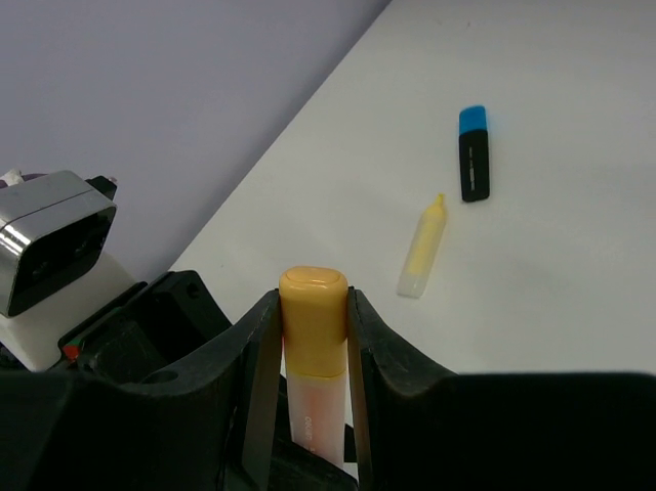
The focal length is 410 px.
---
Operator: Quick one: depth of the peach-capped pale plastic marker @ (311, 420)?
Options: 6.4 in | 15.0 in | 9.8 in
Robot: 6.4 in
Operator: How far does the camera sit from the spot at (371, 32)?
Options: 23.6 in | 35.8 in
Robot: 23.6 in
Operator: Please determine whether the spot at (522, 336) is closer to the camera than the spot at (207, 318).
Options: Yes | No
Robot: No
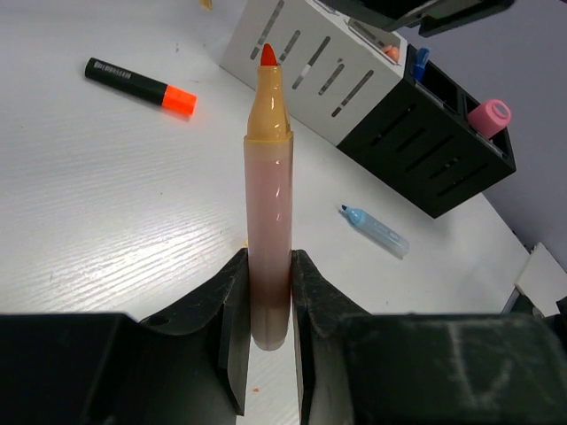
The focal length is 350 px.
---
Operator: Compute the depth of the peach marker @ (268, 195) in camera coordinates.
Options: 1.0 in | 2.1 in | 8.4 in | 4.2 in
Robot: 4.2 in
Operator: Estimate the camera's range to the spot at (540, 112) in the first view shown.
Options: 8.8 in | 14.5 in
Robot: 14.5 in
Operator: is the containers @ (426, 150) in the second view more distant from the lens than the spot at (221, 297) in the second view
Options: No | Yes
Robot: Yes
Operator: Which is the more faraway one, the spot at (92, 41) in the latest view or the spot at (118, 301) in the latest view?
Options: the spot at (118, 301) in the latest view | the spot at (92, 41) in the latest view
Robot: the spot at (92, 41) in the latest view
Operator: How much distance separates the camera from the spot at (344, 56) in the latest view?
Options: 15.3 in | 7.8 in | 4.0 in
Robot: 15.3 in
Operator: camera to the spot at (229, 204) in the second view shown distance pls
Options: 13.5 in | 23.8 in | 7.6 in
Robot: 13.5 in
